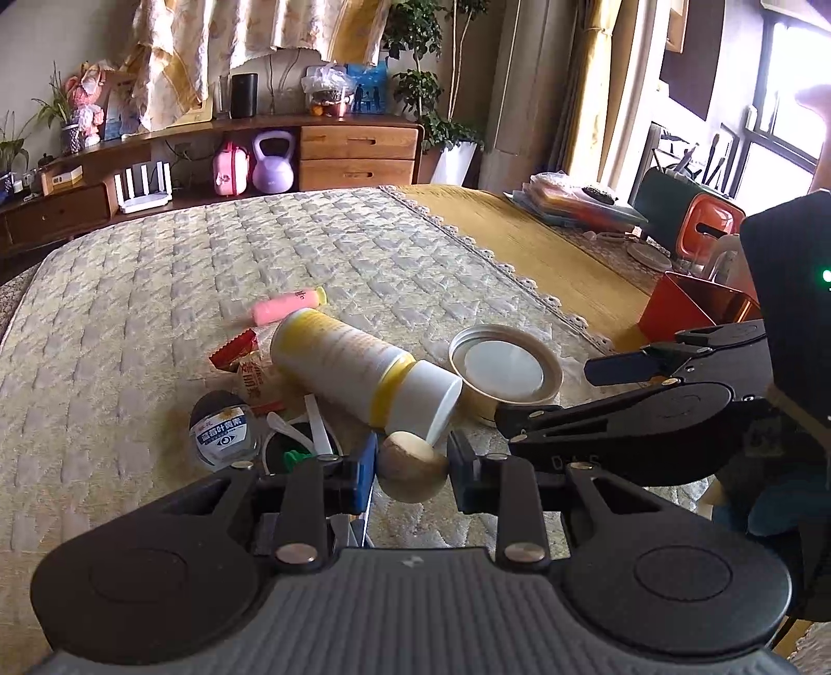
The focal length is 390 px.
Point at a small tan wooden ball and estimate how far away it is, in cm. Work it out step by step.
Location: (411, 472)
Edges: (380, 447), (437, 493)
Size in the image = sqrt((437 - 380)^2 + (493 - 447)^2) = 73 px
Real size: about 2.5 cm
Distance = focal length * real size / size in the image = 390 * 2.5 / 73 = 13.4 cm
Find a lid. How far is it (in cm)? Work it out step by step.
Location: (425, 399)
Edges: (395, 392), (449, 416)
Size in the image = sqrt((449 - 395)^2 + (416 - 392)^2) = 59 px
Real size: about 3.0 cm
Distance = focal length * real size / size in the image = 390 * 3.0 / 59 = 19.8 cm
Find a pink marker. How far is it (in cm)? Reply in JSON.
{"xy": [272, 310], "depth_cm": 27.5}
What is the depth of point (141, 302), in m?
0.281
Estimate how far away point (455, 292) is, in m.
0.350
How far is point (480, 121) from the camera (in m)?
1.678
